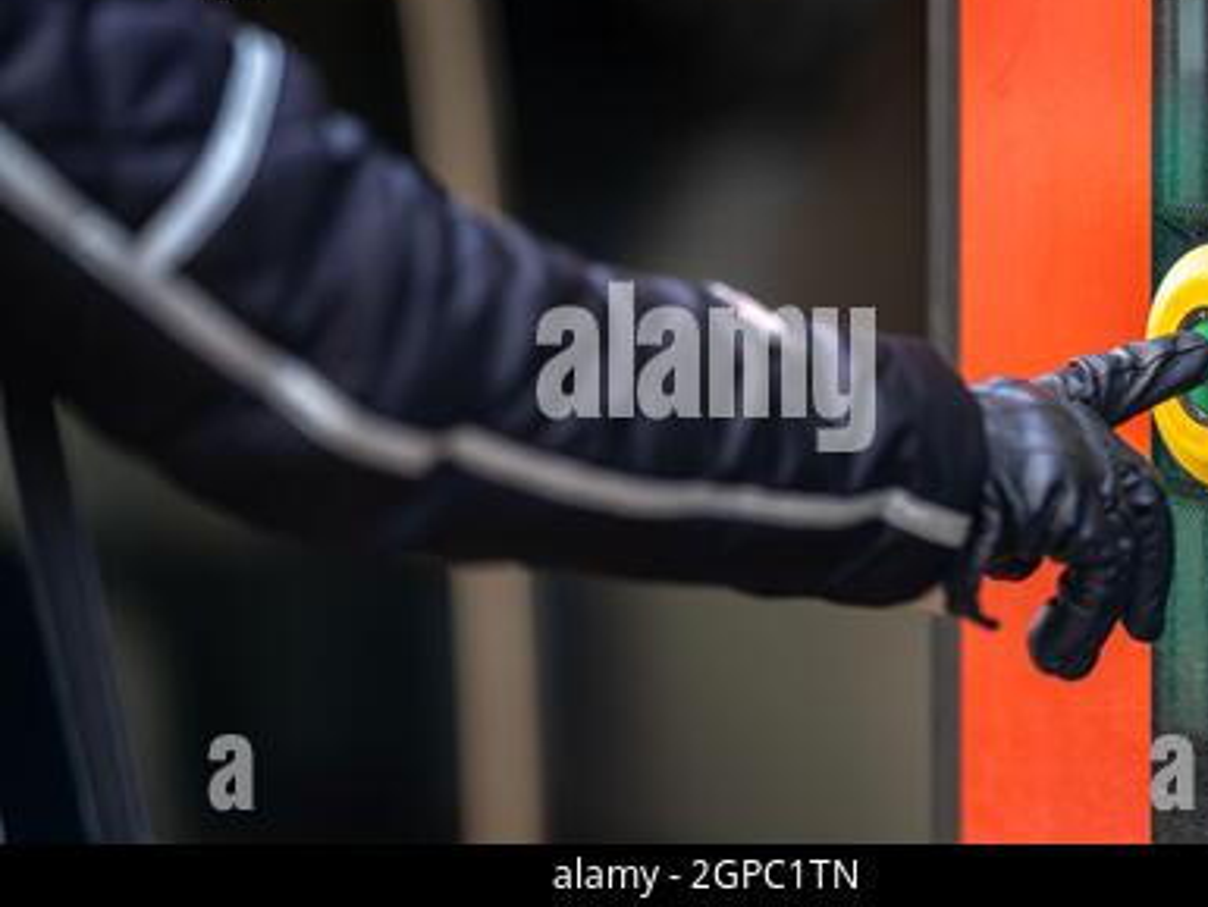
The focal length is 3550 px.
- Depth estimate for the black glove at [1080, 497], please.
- 1.28 m
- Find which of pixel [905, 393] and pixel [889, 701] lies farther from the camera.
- Pixel [889, 701]
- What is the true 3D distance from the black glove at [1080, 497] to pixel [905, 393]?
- 0.10 m
